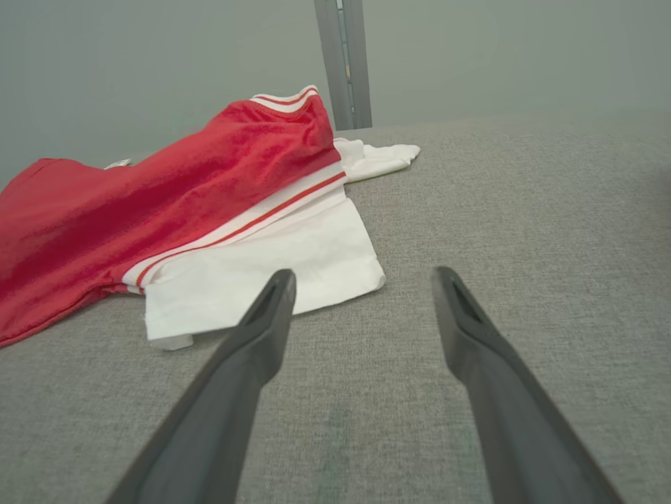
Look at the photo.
[request] Calculate the distance from the surface at (242, 90) to the surface at (280, 239).
[reply] 55.1 cm
[request] camera to the surface at (242, 90) distance pls
[reply] 64.8 cm
[request] Give me the depth of the surface at (522, 252).
[reply] 19.5 cm
[request] Nearer to camera: the surface at (132, 190), or the surface at (189, 72)?
[reply] the surface at (132, 190)
[request] Next, the distance between the surface at (522, 252) and the surface at (143, 294).
[reply] 22.1 cm
[request] Give the 3D distance separating the surface at (391, 241) and the surface at (189, 72).
[reply] 61.0 cm
